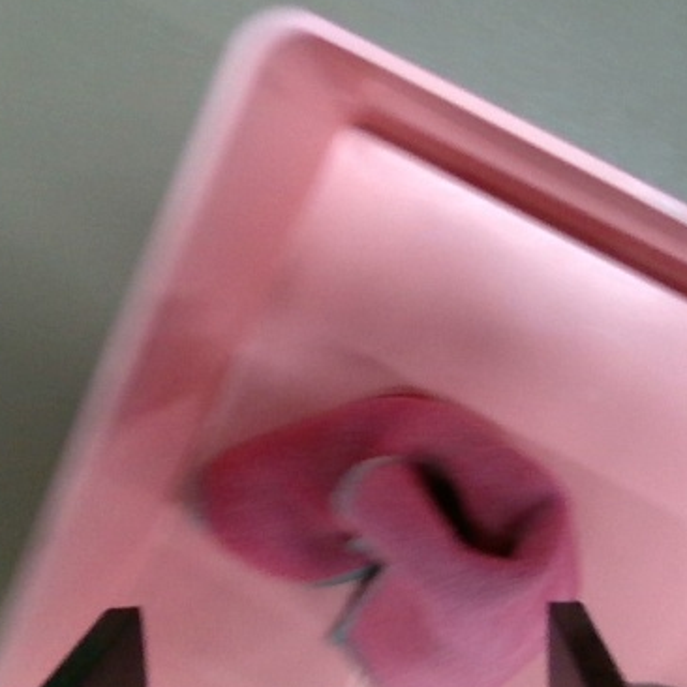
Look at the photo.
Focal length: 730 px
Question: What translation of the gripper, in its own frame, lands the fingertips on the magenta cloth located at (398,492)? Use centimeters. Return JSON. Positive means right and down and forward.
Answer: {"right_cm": 1.2, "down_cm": -0.3, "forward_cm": 8.4}

